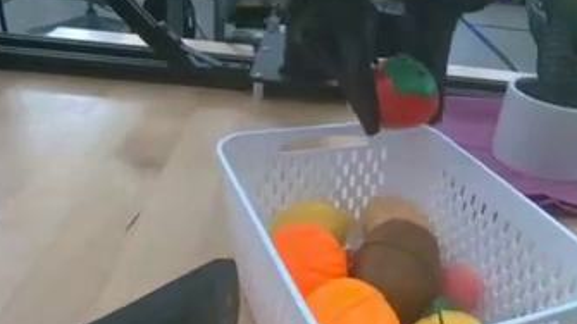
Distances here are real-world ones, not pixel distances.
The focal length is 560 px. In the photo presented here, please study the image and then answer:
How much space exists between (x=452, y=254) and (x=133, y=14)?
0.441 m

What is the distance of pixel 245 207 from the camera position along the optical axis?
27.3cm

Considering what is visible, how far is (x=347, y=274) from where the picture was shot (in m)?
0.302

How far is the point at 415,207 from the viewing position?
1.208 feet

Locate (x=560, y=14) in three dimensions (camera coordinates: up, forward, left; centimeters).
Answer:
(12.5, 45.3, -22.9)

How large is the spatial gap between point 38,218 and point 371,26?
0.260 meters

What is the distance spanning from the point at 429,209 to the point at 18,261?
26.2 cm

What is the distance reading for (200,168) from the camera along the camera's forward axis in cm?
49.0

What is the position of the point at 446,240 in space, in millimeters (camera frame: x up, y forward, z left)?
(-52, 358, -105)

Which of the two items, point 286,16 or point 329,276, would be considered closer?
point 329,276

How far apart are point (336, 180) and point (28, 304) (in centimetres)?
19.4

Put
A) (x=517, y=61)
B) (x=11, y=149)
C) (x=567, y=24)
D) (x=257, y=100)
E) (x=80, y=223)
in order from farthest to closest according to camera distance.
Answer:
(x=517, y=61) > (x=257, y=100) > (x=11, y=149) > (x=567, y=24) > (x=80, y=223)

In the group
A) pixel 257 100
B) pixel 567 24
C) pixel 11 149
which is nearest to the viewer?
pixel 567 24

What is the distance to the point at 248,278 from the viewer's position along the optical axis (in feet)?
1.052

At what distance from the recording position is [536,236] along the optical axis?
285 mm

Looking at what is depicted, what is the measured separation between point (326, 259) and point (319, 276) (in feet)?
0.038

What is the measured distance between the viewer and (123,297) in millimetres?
341

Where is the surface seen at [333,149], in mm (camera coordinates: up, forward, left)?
(8, 366, -30)

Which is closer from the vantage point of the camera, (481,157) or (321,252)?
(321,252)

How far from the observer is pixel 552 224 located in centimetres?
27.5

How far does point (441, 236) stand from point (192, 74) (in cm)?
39.0

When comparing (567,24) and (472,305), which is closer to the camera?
(472,305)

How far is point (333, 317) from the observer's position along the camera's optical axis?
25.7 centimetres
